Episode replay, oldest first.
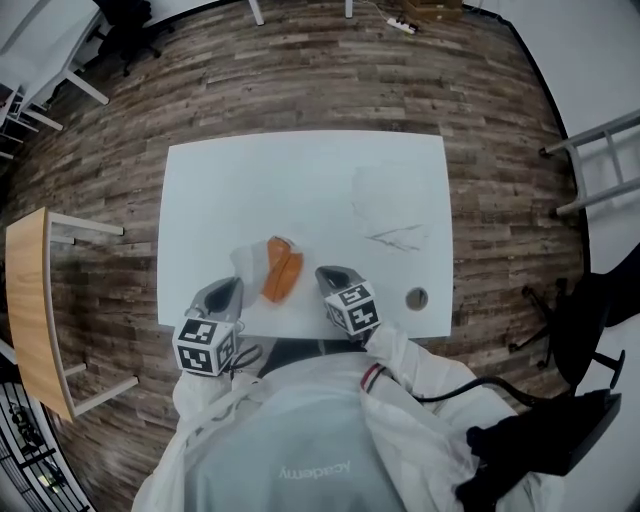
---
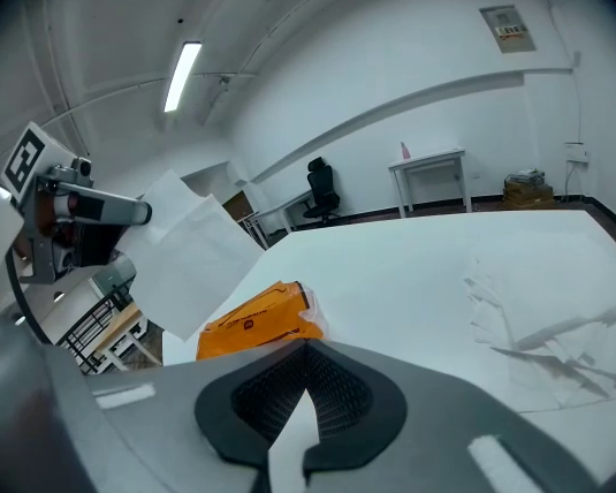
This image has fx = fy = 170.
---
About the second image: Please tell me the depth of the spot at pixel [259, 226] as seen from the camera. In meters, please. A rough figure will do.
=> 4.0 metres.
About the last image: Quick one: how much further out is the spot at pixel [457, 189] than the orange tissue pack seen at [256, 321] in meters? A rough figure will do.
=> 1.4 metres.
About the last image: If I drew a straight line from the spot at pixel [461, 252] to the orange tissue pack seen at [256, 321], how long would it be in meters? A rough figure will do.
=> 0.3 metres.
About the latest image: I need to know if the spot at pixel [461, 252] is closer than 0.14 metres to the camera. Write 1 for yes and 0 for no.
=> 0
